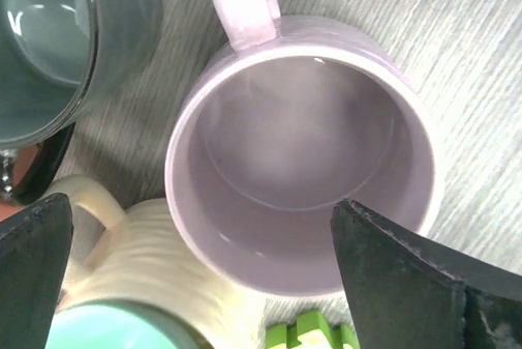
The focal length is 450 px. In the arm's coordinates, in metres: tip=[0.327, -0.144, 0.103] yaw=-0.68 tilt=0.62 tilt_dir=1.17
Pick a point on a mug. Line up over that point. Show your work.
Mug: pixel (301, 133)
Going straight down, the gripper lands at: (237, 141)
Error right in the picture ≈ 0.033 m
Error up in the picture ≈ 0.006 m
Picture right, in the arm's axes = (cos(yaw), sin(yaw)) = (cos(-0.68), sin(-0.68)) = (0.778, -0.629)
Picture up, in the arm's axes = (-sin(yaw), cos(yaw)) = (0.629, 0.778)
Move = error right · picture right + error up · picture up = 0.033 · (0.778, -0.629) + 0.006 · (0.629, 0.778) = (0.029, -0.016) m
Target = tip + move = (0.327, -0.144) + (0.029, -0.016) = (0.356, -0.160) m
Length of the move = √(0.029² + (-0.016)²) = 0.033 m
Lined up before moving (within 0.02 m)? 0.033 ≥ 0.02, so no
